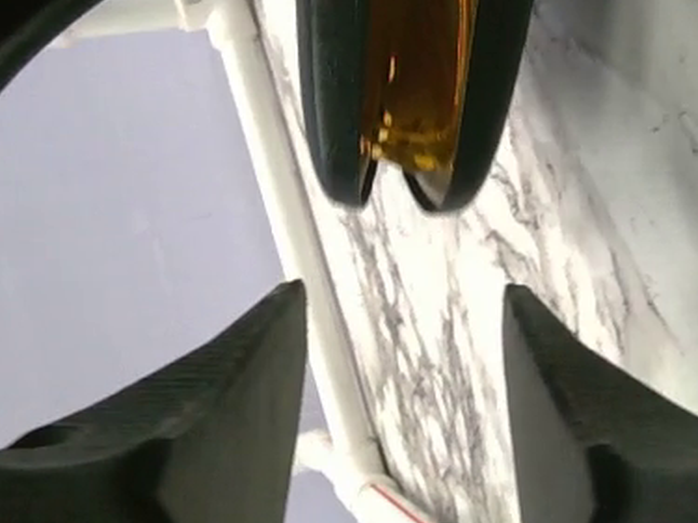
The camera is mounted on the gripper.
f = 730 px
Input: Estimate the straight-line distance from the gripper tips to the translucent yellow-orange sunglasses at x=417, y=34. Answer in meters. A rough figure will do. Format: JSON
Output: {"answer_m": 0.06}
